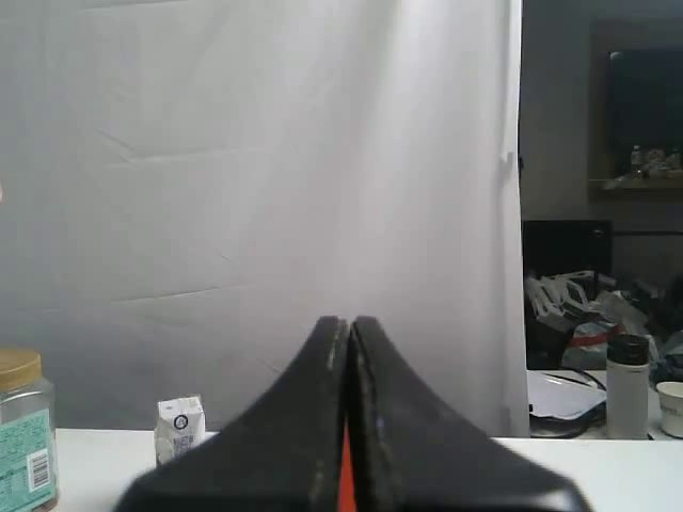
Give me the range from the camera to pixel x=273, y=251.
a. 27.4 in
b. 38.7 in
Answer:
b
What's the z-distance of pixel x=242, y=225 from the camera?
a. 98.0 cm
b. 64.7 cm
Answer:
a
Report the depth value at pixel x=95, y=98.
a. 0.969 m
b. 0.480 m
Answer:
a
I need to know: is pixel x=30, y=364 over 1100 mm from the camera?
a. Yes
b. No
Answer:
b
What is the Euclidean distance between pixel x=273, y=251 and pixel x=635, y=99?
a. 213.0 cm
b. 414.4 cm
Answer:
b
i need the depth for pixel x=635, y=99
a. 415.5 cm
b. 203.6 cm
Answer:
a
